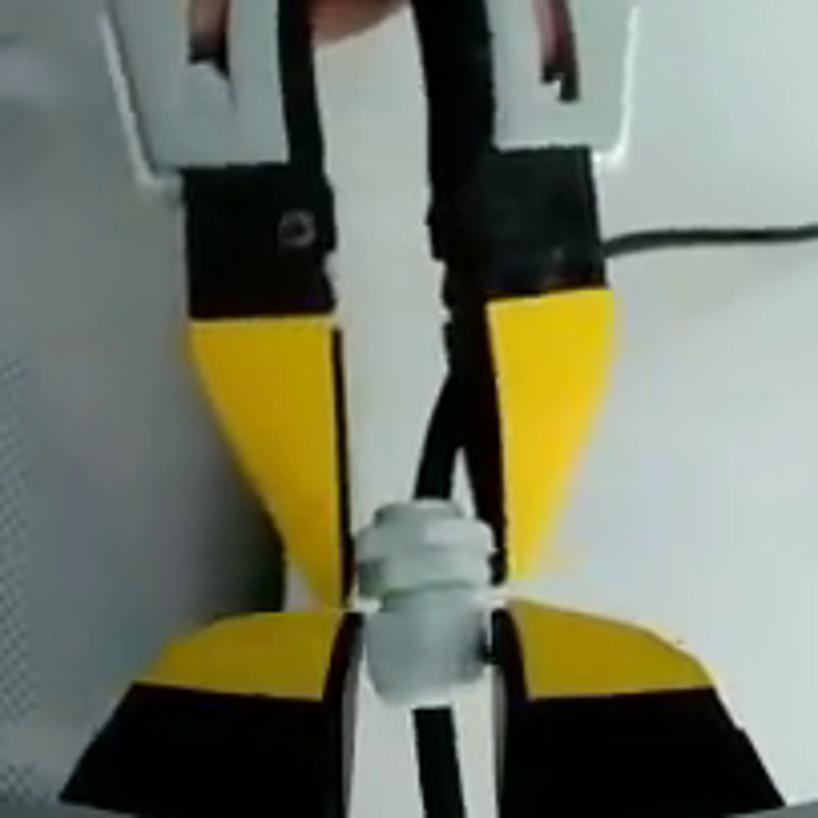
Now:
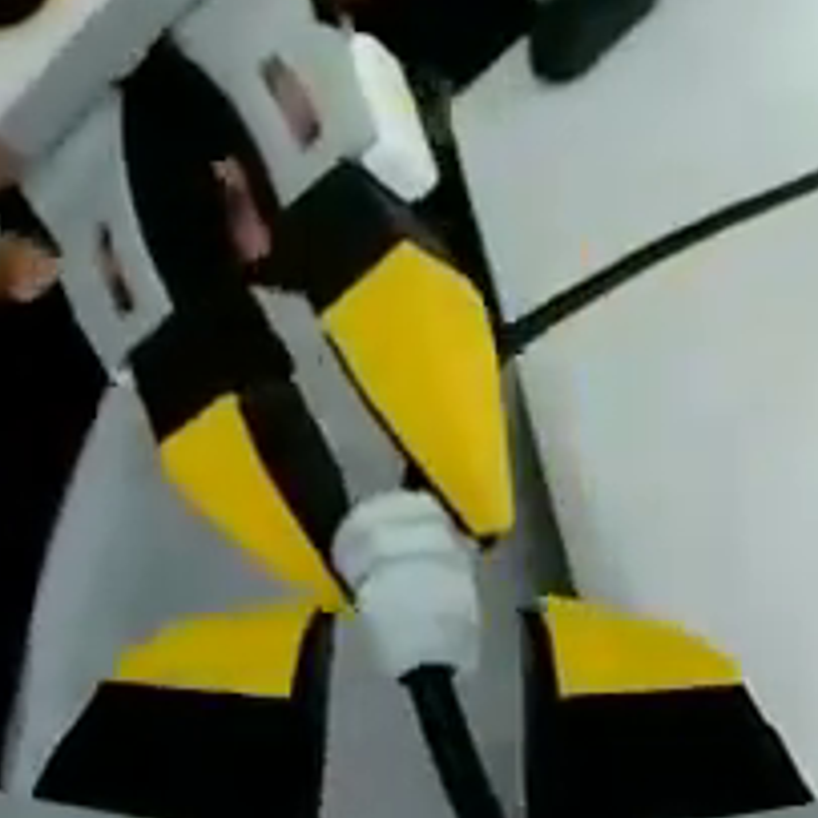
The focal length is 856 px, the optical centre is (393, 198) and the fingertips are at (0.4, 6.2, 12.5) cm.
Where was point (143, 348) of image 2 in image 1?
[223, 171]
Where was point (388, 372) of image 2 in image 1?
[525, 400]
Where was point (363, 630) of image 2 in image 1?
[410, 660]
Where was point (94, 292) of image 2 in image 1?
[168, 29]
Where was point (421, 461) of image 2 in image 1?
[507, 496]
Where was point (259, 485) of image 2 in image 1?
[321, 443]
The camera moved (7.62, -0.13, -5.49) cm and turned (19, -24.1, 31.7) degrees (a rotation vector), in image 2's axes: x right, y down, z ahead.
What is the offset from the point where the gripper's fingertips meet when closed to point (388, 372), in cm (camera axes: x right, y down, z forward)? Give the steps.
Same point in image 1: (525, 400)
Lens distortion: small
With the camera's turn undone = (525, 400) rotated by (-19, 24.1, -31.7) degrees = (1210, 543)
Disparity in x = 1210 - 388 = 822 px
Pixels from centre = 1210 - 393 = 817 px
Depth = (focal length * move right - pixels from centre * move ahead) / disparity = (856 * 7.62 - 817 * (-5.49)) / 822 = (6522.72 - (-4485.33)) / 822 = 11008.05 / 822 = 13.4 cm
Right of the camera = (x - centre x) * depth / focal length = (388 - 393) * 13.4 / 856 = -0.1 cm
Down from the camera = (y - centre y) * depth / focal length = (372 - 198) * 13.4 / 856 = 2.7 cm
From the fingertips = (right, down, depth) - fingertips = (-0.1, 2.7, 13.4) - (0.4, 6.2, 12.5) = (-0.5, -3.5, 0.9) cm
If I closed now, would that point be between the fingertips? no
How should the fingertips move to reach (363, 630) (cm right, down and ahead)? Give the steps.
Same point in image 1: (410, 660)
Lens distortion: large, but it has little effect on this depth
With the camera's turn undone = (410, 660) rotated by (-19, 24.1, -31.7) degrees = (1358, 1020)
Disparity in x = 1358 - 363 = 995 px
Pixels from centre = 1358 - 393 = 965 px
Depth = (focal length * move right - pixels from centre * move ahead) / disparity = (856 * 7.62 - 965 * (-5.49)) / 995 = (6522.72 - (-5297.85)) / 995 = 11820.57 / 995 = 11.9 cm
Right of the camera ~ -0.5 cm
Down from the camera ~ 6.6 cm
From the fingertips = (right, down, depth) - fingertips = (-0.5, 6.6, 11.9) - (0.4, 6.2, 12.5) = (-0.9, 0.4, -0.6) cm
If I closed now, would that point be between the fingertips? yes
